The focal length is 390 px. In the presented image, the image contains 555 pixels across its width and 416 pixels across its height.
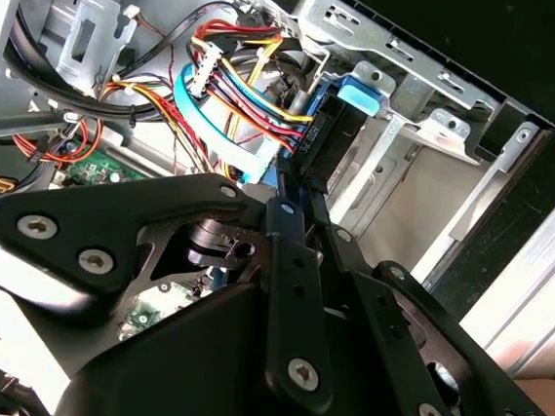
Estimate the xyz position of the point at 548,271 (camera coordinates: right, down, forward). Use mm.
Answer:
(236, 55, 333)

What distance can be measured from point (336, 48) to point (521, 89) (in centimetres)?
6.6

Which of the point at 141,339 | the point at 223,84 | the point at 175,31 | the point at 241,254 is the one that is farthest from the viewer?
the point at 175,31

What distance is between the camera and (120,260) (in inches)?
2.79

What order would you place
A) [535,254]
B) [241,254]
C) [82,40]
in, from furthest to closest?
[535,254] → [82,40] → [241,254]

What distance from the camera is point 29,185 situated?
0.313 meters

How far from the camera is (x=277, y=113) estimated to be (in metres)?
0.155

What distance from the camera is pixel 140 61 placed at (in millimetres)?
296

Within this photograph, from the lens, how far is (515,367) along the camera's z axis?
357 mm

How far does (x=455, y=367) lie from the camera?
3.67 inches

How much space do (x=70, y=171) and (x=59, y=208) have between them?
0.273 meters

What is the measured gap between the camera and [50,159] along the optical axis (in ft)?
0.935

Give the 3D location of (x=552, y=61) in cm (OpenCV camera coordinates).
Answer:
(9.4, -5.0, 13.1)

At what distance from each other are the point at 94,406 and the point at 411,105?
149 mm

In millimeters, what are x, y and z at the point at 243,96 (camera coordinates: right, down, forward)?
(-13, -43, 150)

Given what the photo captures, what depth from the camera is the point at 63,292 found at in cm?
6.3

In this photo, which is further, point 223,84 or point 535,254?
point 535,254

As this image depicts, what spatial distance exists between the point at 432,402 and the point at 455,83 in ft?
0.374

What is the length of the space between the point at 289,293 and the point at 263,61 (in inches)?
6.81

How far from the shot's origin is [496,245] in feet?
0.488

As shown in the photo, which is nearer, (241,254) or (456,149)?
(241,254)

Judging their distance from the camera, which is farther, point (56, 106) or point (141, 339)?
point (56, 106)

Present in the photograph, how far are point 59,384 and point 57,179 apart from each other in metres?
0.294
